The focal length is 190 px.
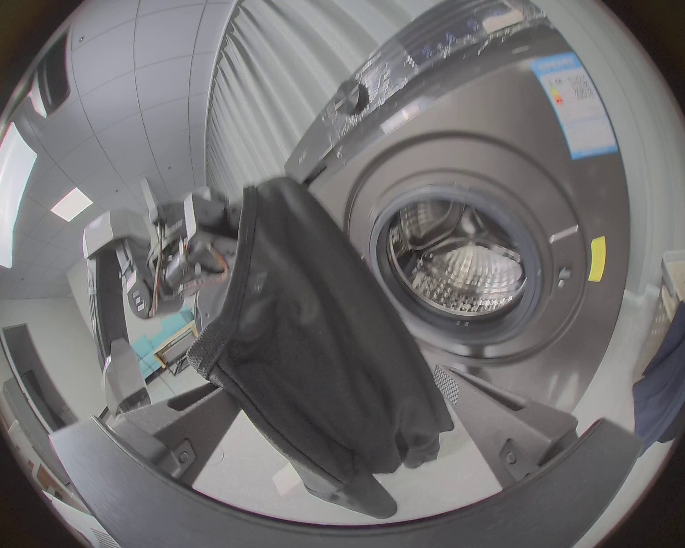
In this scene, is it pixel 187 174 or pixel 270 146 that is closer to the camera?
pixel 270 146

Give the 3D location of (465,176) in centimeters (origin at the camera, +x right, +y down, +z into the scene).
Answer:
(15.8, -12.5, 19.7)

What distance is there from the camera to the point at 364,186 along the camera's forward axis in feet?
1.046

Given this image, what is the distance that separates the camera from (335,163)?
319 mm

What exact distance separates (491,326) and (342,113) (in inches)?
17.64

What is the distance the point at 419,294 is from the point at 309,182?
0.387 meters

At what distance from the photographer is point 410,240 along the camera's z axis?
2.153 feet

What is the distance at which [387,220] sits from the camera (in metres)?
0.326

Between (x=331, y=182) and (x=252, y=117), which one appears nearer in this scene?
(x=331, y=182)

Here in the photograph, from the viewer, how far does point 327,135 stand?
28.7cm

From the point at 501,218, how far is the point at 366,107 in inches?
9.30

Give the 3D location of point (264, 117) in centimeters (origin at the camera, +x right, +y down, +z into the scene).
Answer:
(-57.5, -114.8, 105.2)

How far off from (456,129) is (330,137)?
0.211 m

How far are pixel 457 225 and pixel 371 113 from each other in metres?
0.417

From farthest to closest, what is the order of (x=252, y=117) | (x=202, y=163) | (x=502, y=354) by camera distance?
1. (x=202, y=163)
2. (x=252, y=117)
3. (x=502, y=354)

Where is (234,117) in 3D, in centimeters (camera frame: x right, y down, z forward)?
(-107.1, -153.5, 132.5)

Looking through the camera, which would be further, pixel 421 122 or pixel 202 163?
pixel 202 163

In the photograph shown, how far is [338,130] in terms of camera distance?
26.5 cm

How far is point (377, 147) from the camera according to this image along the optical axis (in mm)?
247

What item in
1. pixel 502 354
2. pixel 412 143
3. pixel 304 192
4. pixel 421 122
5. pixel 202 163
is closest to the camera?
pixel 304 192

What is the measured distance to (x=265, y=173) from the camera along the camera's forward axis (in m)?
1.431

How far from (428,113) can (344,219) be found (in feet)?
0.861

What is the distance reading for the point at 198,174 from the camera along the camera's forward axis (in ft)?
9.654
